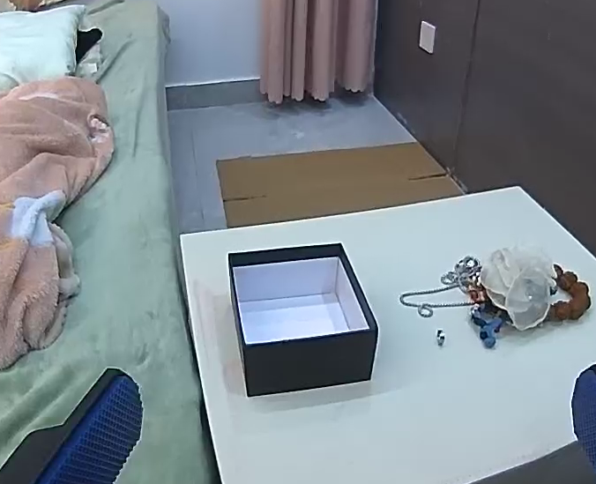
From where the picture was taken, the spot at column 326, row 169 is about 1.7 meters away.
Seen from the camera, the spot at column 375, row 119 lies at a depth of 2.0 meters.
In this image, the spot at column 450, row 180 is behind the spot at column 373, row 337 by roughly 1.2 meters.
